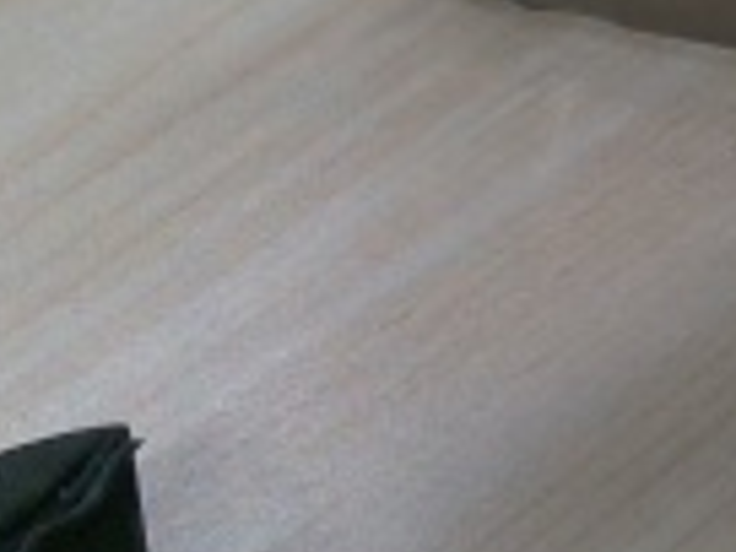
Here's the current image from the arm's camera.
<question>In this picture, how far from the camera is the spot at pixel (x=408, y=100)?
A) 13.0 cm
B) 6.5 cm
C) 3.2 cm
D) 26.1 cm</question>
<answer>A</answer>
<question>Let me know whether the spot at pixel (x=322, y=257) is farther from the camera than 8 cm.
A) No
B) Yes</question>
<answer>B</answer>
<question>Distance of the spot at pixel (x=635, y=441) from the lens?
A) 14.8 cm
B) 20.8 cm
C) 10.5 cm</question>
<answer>C</answer>
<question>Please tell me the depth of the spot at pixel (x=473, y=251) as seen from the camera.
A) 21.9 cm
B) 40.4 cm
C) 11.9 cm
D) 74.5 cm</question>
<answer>C</answer>
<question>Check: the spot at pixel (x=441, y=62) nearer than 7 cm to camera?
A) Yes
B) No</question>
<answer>B</answer>
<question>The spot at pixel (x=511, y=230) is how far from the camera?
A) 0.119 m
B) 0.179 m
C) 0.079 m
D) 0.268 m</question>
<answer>A</answer>
